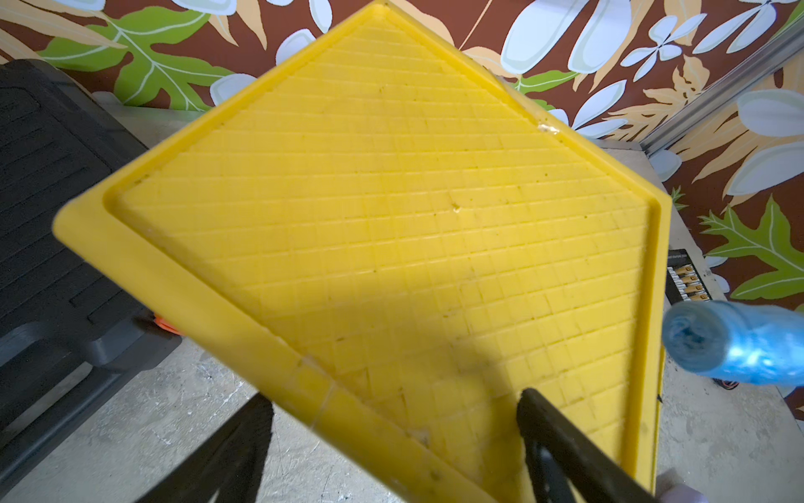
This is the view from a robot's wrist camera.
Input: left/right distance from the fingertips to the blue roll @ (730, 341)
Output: Best guess: 16.7 centimeters right.
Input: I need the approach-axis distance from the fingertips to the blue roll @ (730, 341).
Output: Approximately 4.4 centimeters.
